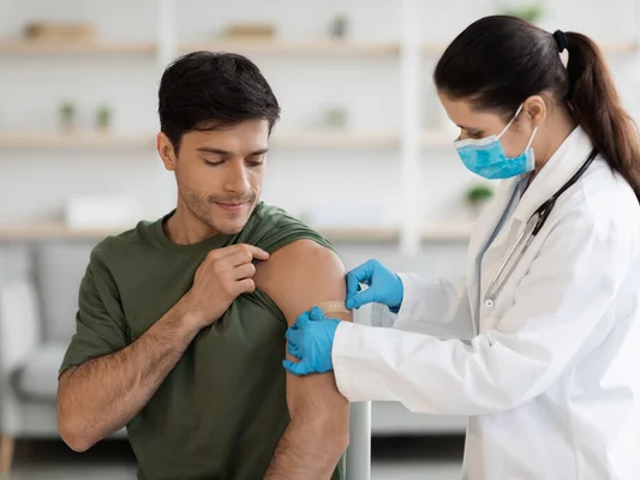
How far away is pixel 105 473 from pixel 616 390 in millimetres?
2868

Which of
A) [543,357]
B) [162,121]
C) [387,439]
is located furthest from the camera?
[387,439]

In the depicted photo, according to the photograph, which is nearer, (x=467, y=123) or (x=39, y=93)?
(x=467, y=123)

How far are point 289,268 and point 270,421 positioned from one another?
0.24 m

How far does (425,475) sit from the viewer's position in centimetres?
388

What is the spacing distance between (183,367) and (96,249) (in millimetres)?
285

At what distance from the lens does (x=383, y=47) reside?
4724 millimetres

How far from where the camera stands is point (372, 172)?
5045 millimetres

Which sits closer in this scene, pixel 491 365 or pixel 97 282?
pixel 491 365

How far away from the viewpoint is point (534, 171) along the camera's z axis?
5.43 ft

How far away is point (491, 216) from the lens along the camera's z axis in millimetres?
1734

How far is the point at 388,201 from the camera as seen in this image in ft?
16.6

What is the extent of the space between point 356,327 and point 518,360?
24 cm

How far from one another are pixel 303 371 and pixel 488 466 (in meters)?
0.32

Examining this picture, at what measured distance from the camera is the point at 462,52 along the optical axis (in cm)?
152

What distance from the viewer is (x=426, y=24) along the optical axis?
5039 mm

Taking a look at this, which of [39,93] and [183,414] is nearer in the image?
[183,414]

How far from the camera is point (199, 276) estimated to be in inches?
62.6

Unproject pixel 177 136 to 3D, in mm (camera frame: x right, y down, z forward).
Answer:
(-238, -173, 1688)

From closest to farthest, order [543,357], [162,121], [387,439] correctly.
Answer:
[543,357], [162,121], [387,439]

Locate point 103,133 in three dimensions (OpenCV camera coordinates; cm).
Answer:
(-102, -50, 479)

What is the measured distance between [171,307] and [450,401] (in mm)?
487

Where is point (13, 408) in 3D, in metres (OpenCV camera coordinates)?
(-1.18, 0.65, 3.90)
